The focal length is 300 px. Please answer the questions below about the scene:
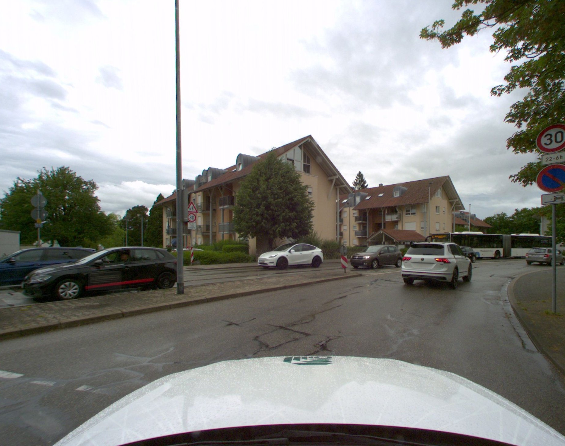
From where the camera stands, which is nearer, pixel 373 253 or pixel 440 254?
pixel 440 254

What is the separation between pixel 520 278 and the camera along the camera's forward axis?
13.4 metres

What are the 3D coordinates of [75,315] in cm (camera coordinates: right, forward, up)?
(-383, 570, -172)

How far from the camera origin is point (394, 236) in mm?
36133

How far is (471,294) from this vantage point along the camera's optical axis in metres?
8.90

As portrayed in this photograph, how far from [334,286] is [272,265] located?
843cm

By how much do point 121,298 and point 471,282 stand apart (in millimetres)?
12566

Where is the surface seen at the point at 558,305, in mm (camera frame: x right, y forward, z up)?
(6922, 6787, -2022)

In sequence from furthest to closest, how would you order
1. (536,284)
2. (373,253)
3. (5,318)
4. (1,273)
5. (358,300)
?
(373,253), (536,284), (1,273), (358,300), (5,318)

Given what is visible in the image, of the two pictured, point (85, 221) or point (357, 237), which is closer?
point (85, 221)

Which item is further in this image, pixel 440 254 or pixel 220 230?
pixel 220 230

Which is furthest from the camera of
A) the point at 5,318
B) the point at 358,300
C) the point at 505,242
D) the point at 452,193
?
the point at 452,193

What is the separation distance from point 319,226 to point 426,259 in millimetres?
25074

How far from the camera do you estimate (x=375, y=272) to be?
15.6 meters

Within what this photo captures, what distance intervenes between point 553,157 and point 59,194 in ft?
133

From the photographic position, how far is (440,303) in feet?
24.3

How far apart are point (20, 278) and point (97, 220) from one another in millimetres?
29475

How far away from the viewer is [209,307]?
6.88m

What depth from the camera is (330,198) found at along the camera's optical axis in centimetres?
3612

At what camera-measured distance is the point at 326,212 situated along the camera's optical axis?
35423mm

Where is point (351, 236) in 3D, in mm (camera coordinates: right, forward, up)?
(13849, 57979, -2619)

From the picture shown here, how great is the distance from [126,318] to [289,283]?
5340mm

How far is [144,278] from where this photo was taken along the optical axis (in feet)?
31.2
